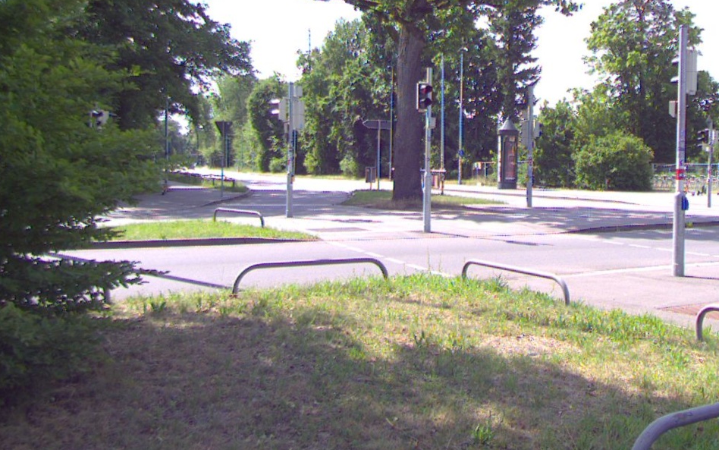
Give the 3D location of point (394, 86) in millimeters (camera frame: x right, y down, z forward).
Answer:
(1192, -4452, 24621)

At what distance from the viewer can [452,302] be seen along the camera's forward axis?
7.27 meters

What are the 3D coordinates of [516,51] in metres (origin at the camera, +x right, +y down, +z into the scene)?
(14.98, -15.70, 68.79)

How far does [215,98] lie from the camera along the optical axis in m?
35.5

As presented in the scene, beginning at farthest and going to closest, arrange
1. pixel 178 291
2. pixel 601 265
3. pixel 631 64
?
pixel 631 64 > pixel 601 265 > pixel 178 291

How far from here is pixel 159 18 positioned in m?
30.6

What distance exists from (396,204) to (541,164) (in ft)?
126

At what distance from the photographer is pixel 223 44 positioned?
3304 cm

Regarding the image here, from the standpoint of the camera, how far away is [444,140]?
76.9m

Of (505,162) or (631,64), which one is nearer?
(505,162)

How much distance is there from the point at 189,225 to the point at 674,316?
31.4 ft

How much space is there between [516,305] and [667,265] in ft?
14.5

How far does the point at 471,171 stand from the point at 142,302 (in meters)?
66.2

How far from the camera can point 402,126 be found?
24.4 m

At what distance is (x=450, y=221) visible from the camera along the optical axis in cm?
1751

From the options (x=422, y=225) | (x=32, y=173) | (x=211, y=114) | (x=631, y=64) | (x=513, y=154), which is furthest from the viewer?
(x=631, y=64)

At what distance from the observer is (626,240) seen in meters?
14.5

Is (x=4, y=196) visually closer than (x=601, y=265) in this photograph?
Yes

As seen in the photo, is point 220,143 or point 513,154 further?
point 513,154

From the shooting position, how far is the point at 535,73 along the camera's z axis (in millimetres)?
68403

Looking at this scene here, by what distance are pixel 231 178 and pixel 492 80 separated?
39.7 metres

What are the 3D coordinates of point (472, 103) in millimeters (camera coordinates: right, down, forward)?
(11304, -11506, 72375)

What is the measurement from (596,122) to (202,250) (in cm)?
5029
